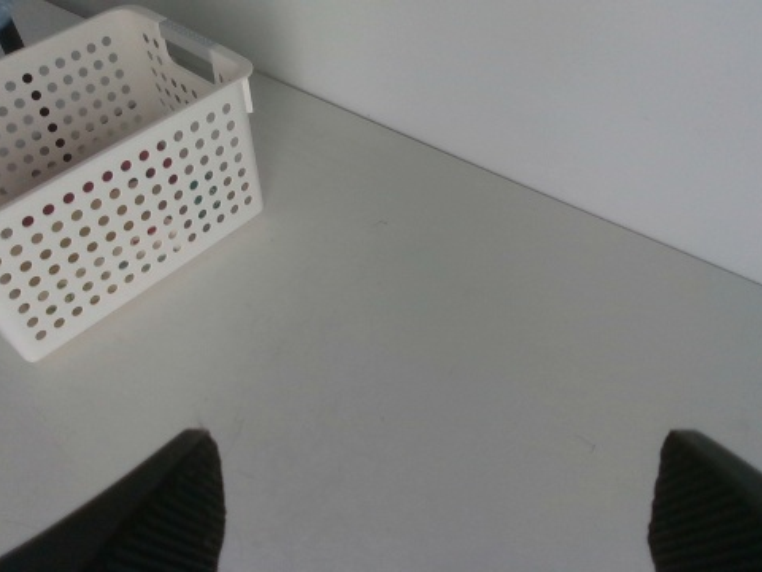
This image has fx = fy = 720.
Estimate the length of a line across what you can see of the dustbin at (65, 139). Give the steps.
Actual span ≈ 21.9 cm
Opposite edges: (10, 55), (157, 280)
Span in the image = √((157 - 10)² + (280 - 55)²) = 269 px
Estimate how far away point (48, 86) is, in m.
0.631
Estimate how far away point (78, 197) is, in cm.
49.9
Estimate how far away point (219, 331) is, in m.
0.587
